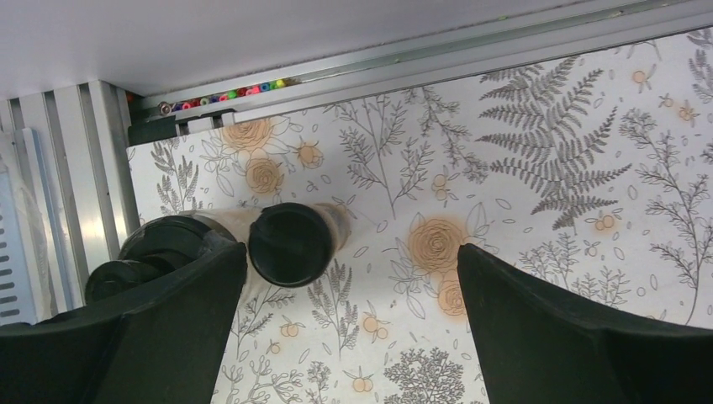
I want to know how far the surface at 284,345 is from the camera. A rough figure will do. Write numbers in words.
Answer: eleven inches
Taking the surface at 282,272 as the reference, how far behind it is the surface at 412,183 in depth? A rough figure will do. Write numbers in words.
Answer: four inches
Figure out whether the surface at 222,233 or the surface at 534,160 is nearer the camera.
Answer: the surface at 222,233
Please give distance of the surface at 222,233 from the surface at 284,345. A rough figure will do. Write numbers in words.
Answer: five inches
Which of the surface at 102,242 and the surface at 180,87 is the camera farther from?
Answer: the surface at 180,87
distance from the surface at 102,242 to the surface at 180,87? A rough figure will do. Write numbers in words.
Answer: six inches
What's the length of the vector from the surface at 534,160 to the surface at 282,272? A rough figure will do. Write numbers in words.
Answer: eight inches
